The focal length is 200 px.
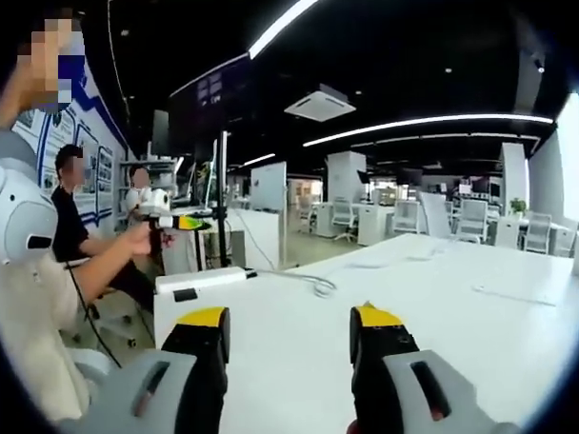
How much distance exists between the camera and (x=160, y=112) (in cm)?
108.8

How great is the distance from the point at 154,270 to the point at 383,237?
3872mm

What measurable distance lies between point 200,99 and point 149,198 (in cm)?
69.5

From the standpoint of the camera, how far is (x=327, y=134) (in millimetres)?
4367

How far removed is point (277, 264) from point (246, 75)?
6.185 ft

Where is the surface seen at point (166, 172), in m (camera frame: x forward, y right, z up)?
(3.981, -2.881, 1.042)

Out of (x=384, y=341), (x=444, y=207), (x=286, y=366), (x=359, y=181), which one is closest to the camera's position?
(x=384, y=341)

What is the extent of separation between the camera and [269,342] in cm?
24.4

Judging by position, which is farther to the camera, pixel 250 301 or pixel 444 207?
pixel 444 207

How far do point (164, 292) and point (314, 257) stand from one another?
278.3cm

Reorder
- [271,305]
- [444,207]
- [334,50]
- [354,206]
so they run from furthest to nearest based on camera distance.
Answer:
[354,206]
[334,50]
[444,207]
[271,305]

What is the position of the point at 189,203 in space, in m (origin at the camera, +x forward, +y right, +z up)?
(1.212, -0.665, 0.092)

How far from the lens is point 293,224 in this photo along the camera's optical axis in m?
5.18

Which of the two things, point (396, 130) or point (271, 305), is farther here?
point (396, 130)

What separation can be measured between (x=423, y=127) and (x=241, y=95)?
467.0 centimetres

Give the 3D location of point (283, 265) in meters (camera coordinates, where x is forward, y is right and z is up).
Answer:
(2.441, -0.077, -0.596)

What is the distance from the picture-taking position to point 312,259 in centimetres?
294.2

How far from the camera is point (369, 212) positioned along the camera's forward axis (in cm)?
346.3

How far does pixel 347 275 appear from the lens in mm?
491

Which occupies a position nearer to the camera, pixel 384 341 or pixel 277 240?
pixel 384 341

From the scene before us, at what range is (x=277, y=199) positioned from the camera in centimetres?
248.1

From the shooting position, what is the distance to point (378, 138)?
4402 millimetres

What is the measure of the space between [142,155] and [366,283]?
608.9cm
